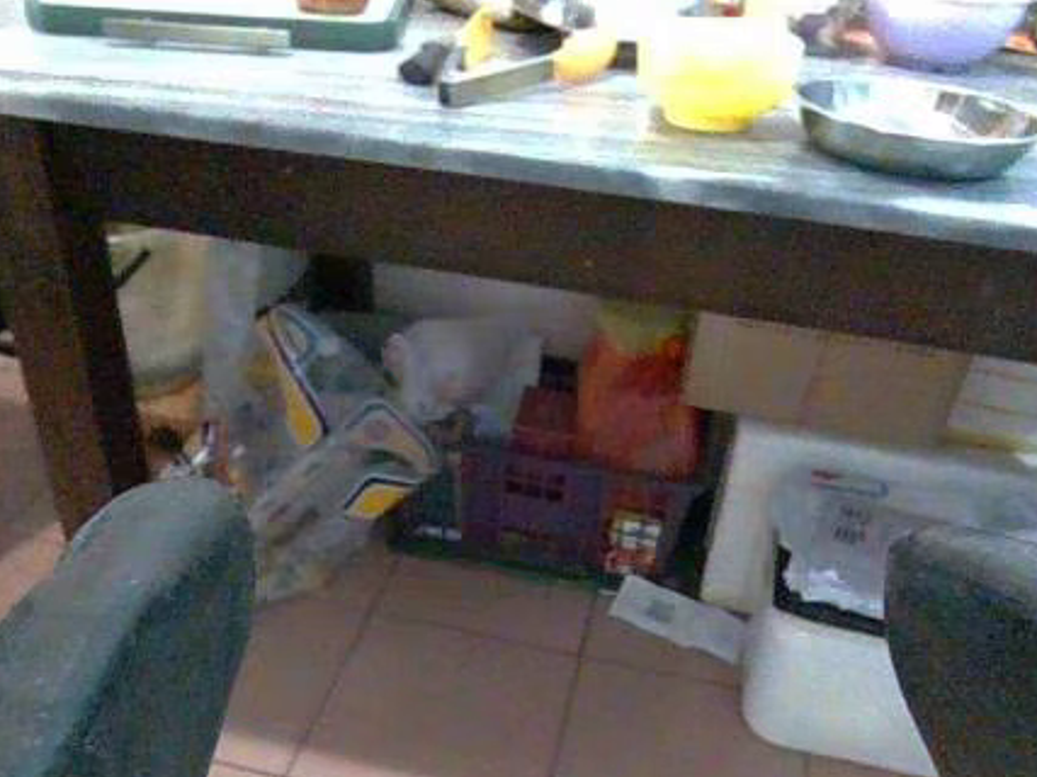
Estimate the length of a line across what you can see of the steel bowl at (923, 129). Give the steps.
True size ≈ 13.0 cm
Endpoints: (802, 112), (1032, 145)
Apparent size = √((1032 − 802)² + (145 − 112)²) = 232 px
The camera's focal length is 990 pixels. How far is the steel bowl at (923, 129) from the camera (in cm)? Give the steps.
Depth = focal length × true size ÷ apparent size = 990 × 13.0 ÷ 232 = 55.5 cm
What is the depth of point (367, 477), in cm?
113.4
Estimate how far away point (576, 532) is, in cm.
129.3
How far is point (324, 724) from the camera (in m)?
1.11
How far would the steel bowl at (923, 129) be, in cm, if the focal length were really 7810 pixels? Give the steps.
Depth = focal length × true size ÷ apparent size = 7810 × 13.0 ÷ 232 = 437.6 cm
